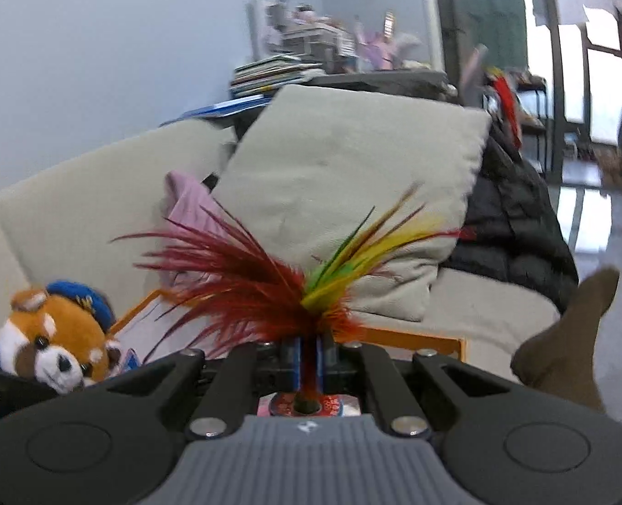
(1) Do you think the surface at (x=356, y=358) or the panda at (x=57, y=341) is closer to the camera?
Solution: The surface at (x=356, y=358)
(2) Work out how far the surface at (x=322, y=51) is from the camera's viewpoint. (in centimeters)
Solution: 132.3 cm
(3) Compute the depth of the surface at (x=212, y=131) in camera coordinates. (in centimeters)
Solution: 76.0 cm
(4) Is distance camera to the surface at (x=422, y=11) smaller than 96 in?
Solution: Yes
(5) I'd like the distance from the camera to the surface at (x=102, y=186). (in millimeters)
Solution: 488 mm
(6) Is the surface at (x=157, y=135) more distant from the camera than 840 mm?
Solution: No
